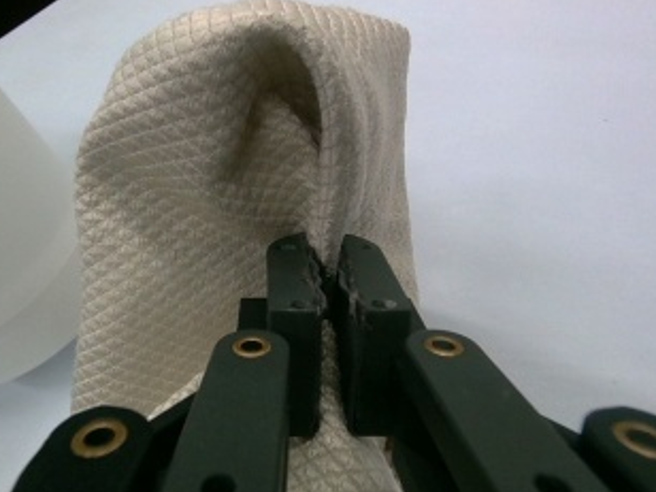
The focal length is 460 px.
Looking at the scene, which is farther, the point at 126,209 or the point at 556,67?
the point at 556,67

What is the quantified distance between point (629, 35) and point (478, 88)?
82 millimetres

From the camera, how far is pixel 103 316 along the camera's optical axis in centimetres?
10.3

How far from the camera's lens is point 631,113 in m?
0.215

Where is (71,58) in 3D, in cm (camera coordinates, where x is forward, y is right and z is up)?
(36.4, -21.4, 15.6)

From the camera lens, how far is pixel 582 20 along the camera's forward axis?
0.269 meters

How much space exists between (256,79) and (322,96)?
15 mm

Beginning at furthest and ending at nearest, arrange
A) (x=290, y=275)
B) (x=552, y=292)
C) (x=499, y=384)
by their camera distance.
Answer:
(x=552, y=292) > (x=290, y=275) > (x=499, y=384)

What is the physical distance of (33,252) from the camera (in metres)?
0.152

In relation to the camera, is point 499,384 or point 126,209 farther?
point 126,209

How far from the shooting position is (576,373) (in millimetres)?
146

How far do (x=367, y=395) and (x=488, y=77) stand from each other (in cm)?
21.8

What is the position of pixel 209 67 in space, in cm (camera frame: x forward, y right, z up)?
(8.3, -2.2, 3.3)

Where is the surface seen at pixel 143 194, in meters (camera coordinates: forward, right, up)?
(0.094, -0.039, 0.011)

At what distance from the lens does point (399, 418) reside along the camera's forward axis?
78 millimetres

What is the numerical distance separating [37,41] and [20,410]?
38.4 centimetres

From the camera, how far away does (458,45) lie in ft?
0.898

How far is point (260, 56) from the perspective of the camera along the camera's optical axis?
8.4cm

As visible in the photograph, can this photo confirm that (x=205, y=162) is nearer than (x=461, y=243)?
Yes

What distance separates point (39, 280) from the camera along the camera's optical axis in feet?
0.512

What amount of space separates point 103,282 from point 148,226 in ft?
0.059

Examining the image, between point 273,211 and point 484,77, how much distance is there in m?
0.196

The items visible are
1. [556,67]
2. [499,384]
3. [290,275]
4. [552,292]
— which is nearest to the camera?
[499,384]
